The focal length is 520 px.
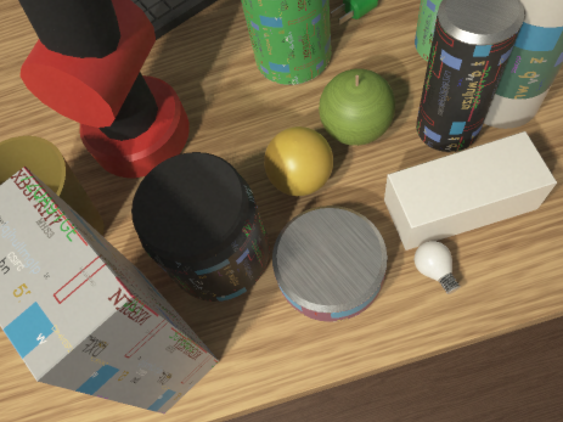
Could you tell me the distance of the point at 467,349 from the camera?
3.273 ft

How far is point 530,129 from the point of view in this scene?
0.447 meters

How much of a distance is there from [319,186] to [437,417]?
0.715 metres

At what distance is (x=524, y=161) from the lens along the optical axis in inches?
15.16

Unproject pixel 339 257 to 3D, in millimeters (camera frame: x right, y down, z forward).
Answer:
(43, 34, 380)

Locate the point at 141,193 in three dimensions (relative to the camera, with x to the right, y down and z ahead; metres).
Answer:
(-0.095, -0.011, 0.350)

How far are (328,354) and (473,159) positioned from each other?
7.12 inches

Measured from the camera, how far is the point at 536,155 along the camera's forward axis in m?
0.386

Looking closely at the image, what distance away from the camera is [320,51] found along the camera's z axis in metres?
0.471

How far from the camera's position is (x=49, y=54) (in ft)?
1.165

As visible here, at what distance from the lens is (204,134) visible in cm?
48.6

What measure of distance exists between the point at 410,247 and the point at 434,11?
19.6cm

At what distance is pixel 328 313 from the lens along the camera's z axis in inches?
14.47
